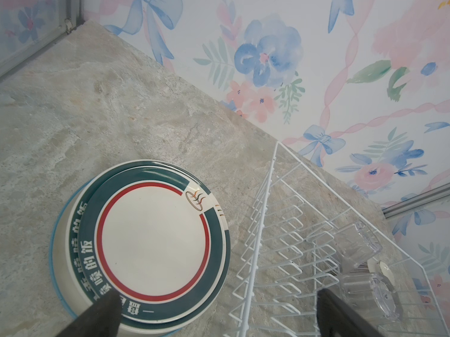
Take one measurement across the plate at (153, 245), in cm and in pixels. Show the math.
Physical span ≈ 17.6 cm
Edge pixels: (92, 195), (213, 289)
Apparent span = sqrt((213 - 92)^2 + (289 - 195)^2) = 153 px
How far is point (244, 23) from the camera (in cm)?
42.7
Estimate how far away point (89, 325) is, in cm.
7.1
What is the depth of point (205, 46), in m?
0.465
